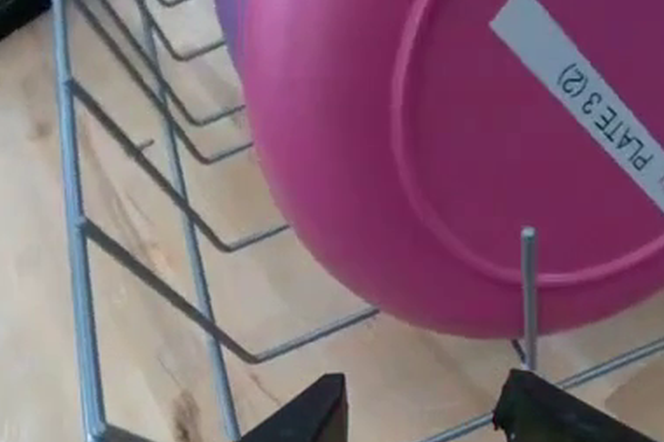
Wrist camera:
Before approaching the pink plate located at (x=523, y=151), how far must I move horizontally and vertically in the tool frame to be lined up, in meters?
right: 0.028, then up: 0.041
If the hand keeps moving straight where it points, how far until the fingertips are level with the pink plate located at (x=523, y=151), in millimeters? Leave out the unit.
64
